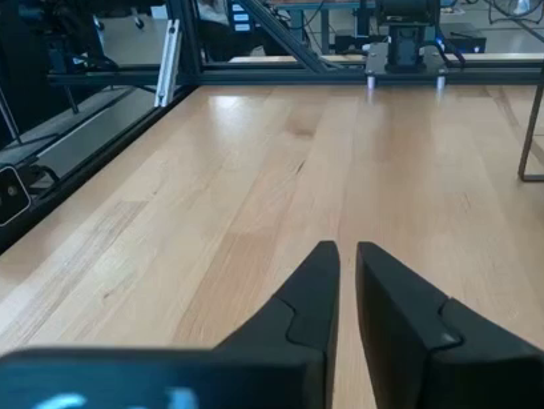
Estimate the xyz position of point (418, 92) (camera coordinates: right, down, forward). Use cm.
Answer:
(22.8, -17.4, 65.3)

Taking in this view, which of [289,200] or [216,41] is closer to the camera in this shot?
[289,200]

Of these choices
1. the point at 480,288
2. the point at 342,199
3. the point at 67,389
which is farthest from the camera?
the point at 342,199

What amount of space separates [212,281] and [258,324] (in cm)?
27.3

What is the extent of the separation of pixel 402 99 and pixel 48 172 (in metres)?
0.482

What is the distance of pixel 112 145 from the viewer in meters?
0.593

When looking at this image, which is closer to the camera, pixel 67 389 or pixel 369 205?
pixel 67 389

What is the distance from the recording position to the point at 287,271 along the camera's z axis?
1.110 feet

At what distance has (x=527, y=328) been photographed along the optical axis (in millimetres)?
267

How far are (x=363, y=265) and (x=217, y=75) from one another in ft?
2.441

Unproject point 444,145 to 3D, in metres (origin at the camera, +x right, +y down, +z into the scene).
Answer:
(0.203, -0.069, 0.491)

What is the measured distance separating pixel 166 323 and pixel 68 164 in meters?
0.336

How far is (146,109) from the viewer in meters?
0.708

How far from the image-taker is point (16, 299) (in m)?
0.345

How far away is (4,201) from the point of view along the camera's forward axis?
41.7 centimetres

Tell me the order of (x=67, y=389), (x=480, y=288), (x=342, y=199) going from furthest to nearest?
(x=342, y=199) → (x=480, y=288) → (x=67, y=389)

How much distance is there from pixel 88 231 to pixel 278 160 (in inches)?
8.29

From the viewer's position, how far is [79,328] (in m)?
0.308

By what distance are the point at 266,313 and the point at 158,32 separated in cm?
85.0

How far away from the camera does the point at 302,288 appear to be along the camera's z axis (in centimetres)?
7.7

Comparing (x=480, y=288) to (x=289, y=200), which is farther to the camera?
(x=289, y=200)

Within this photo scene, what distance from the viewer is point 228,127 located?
2.003 feet

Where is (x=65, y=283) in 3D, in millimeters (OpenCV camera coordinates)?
(-161, 62, 353)
